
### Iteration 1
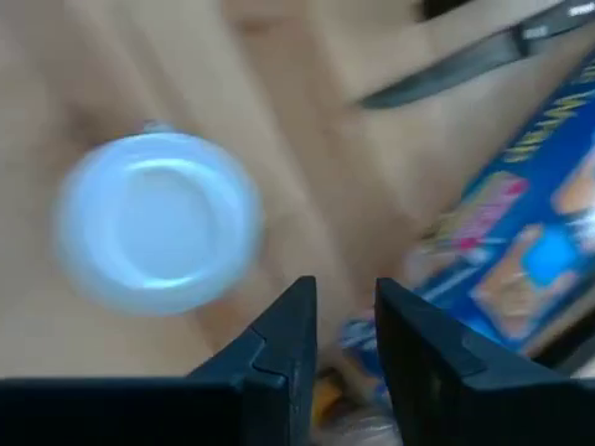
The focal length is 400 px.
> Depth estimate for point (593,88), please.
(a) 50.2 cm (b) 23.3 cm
b
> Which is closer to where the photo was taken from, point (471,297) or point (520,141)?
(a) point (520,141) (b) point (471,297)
b
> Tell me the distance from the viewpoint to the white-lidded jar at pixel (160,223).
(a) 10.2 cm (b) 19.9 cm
b

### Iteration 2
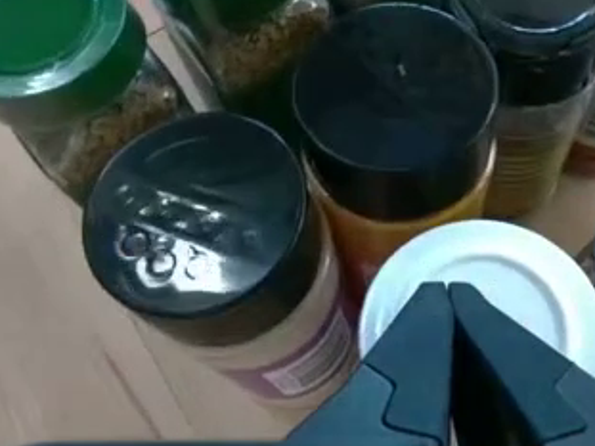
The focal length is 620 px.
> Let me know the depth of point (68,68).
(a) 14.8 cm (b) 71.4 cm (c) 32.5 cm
a

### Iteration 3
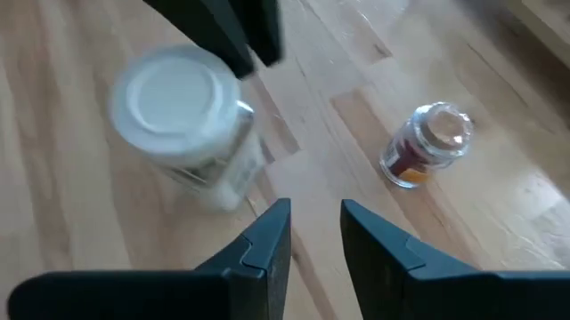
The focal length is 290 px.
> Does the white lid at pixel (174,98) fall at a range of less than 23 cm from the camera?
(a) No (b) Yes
b
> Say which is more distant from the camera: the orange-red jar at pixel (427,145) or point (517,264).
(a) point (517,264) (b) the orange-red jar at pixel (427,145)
a
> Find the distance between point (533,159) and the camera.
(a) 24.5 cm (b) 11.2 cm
a
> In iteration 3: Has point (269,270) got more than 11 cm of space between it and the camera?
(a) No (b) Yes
a
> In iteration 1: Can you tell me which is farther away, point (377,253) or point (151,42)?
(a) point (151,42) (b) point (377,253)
b

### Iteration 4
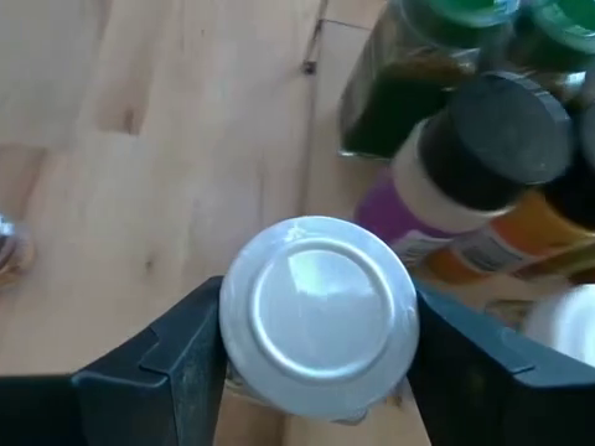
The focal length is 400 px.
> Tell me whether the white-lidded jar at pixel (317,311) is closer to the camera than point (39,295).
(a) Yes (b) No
a
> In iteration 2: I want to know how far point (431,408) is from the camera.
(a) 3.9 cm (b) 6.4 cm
b
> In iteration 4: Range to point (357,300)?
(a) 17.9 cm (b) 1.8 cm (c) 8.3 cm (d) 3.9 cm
c
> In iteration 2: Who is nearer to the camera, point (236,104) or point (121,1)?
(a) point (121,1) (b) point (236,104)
a
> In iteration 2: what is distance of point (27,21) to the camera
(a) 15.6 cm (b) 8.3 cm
a
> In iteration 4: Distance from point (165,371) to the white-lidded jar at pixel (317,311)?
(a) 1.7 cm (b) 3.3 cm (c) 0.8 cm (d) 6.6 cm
b
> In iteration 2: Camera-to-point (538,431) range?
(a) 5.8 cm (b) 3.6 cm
a
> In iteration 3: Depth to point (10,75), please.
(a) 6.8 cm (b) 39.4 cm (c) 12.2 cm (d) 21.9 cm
d
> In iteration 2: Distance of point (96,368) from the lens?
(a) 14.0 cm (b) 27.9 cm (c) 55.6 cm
b
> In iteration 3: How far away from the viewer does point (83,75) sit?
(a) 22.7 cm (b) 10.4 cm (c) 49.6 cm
a
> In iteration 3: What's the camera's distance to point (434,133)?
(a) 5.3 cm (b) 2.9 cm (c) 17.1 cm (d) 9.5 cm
c
